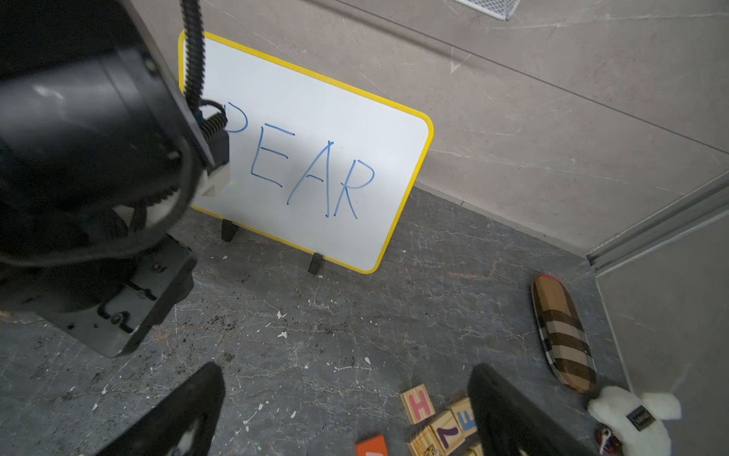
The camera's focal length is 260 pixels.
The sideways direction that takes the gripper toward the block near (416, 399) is right.
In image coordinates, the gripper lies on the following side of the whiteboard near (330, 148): right.
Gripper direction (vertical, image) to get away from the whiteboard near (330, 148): down.
